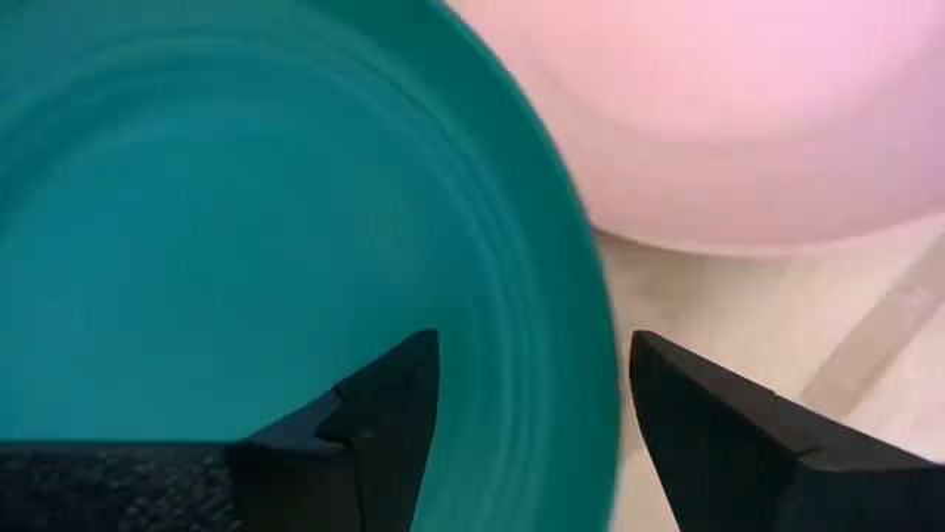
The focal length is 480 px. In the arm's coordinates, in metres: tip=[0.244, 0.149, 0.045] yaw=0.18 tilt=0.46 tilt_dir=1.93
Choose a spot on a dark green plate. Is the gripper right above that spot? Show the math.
Dark green plate: at (287, 194)
Where the gripper would land: (520, 350)
Offset right in the image ≈ -0.067 m
Offset up in the image ≈ 0.044 m
Image right, in the arm's axes = (cos(yaw), sin(yaw)) = (cos(0.18), sin(0.18)) = (0.984, 0.179)
Image up, in the arm's axes = (-sin(yaw), cos(yaw)) = (-0.179, 0.984)
Move = offset right * image right + offset up * image up = -0.067 * (0.984, 0.179) + 0.044 * (-0.179, 0.984) = (-0.074, 0.031) m
Goal = tip + move = (0.244, 0.149) + (-0.074, 0.031) = (0.170, 0.180) m
Distance to move = sqrt((-0.074)^2 + 0.031^2) = 0.080 m
Lined up (within 0.02 m)? 0.080 >= 0.02, so no
